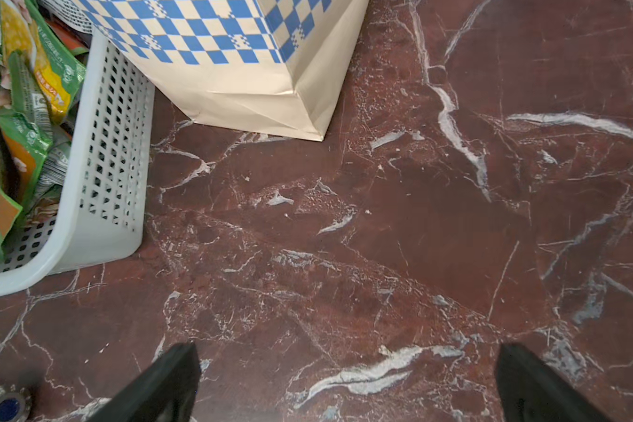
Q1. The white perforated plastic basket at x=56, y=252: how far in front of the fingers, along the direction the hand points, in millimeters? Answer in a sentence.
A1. The approach-axis offset between the TCP and the white perforated plastic basket is 95mm.

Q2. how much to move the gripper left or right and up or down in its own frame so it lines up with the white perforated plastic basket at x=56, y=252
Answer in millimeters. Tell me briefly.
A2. The gripper should go 183mm left and 40mm down.

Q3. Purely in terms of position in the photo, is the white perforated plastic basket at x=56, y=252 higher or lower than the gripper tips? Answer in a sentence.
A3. In the photo, the white perforated plastic basket at x=56, y=252 appears higher than the gripper tips.

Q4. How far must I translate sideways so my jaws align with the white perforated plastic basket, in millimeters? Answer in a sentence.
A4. Compared with the fingertips, the white perforated plastic basket sits off to the side by 183mm left.

